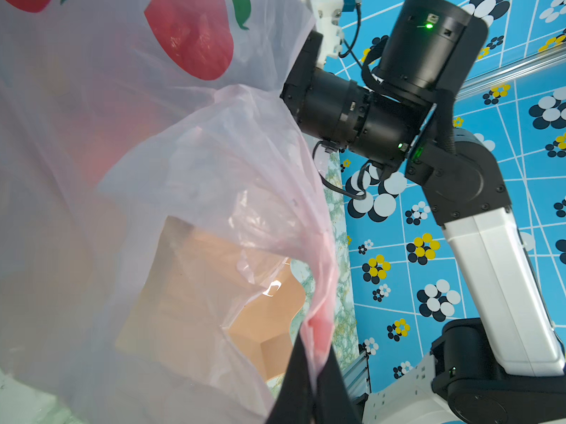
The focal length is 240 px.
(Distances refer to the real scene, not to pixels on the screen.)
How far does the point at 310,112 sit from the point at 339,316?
0.611m

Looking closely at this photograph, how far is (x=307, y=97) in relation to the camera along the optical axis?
0.612 feet

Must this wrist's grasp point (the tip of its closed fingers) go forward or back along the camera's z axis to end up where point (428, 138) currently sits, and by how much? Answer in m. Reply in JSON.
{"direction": "forward", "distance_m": 0.081}

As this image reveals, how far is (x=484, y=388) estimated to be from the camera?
0.769ft

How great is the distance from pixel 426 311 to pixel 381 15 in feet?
2.448

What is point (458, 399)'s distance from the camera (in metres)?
0.251

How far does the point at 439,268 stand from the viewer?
26.29 inches

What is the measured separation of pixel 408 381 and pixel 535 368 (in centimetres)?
17.1

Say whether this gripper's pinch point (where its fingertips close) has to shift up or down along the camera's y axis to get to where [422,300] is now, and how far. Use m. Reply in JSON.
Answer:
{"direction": "down", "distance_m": 0.204}

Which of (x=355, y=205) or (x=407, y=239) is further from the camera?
(x=355, y=205)

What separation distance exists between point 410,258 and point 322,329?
759 millimetres

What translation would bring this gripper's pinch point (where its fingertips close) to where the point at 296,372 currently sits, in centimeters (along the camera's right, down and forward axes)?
(-0.7, -0.3, -2.7)

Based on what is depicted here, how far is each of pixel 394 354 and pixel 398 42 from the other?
80.6 centimetres

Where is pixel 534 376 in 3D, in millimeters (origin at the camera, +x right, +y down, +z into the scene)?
(254, 157, 220)

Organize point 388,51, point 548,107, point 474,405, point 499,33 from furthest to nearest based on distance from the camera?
point 548,107 → point 499,33 → point 474,405 → point 388,51

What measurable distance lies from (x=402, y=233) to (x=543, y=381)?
555 mm

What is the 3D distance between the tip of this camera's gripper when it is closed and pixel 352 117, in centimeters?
15.7

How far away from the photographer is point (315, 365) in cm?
7.1

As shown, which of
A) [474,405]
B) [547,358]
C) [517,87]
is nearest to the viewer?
[547,358]

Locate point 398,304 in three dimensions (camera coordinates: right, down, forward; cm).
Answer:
(36.7, 27.0, 72.6)

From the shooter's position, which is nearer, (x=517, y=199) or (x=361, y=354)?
(x=517, y=199)

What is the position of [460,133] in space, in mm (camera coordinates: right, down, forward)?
(157, -65, 189)

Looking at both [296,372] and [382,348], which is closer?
[296,372]

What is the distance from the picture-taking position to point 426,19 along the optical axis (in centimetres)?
14.8

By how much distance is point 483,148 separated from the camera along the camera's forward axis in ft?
0.576

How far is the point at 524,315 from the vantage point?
20.6cm

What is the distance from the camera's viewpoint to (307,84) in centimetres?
18.2
